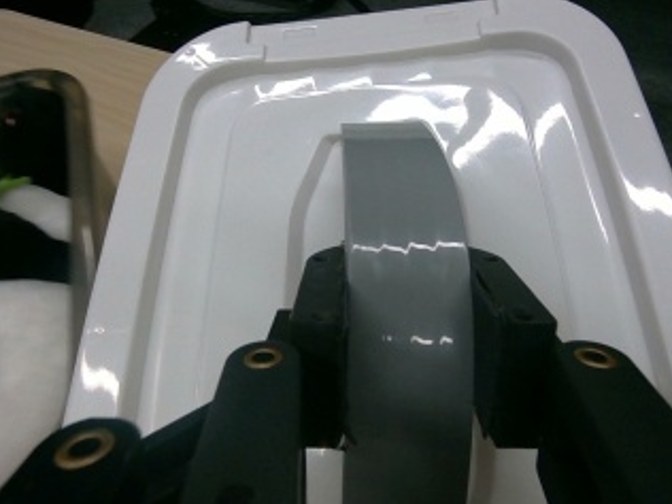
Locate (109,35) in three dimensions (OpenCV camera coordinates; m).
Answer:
(-0.800, -0.769, 1.672)

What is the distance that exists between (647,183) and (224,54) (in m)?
0.158

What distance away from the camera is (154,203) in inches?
6.67

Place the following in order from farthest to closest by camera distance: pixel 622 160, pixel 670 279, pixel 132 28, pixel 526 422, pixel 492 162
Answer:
pixel 132 28 → pixel 492 162 → pixel 622 160 → pixel 670 279 → pixel 526 422

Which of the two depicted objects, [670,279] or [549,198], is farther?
[549,198]

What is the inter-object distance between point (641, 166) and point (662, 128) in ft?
4.663

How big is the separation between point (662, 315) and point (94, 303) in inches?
6.39

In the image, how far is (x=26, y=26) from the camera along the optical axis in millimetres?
551

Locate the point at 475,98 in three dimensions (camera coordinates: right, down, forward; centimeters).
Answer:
(5.1, -5.5, 16.4)

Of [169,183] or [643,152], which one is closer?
[643,152]

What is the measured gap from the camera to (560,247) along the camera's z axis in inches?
5.16

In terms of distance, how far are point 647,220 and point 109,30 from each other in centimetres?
197.0

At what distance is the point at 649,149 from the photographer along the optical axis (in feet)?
0.435

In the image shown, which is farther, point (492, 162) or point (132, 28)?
point (132, 28)

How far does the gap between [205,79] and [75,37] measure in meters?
0.454

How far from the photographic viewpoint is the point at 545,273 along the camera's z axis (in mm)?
127

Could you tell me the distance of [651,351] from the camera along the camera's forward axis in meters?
0.106

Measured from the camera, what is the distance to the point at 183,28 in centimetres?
163.3

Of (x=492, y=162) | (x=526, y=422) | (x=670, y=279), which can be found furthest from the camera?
(x=492, y=162)

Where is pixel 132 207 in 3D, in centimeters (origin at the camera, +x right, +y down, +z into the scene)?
(-7.3, -1.6, 17.0)

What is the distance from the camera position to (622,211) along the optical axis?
0.126 metres

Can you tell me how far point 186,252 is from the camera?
0.544ft

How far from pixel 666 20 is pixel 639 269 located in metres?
1.936
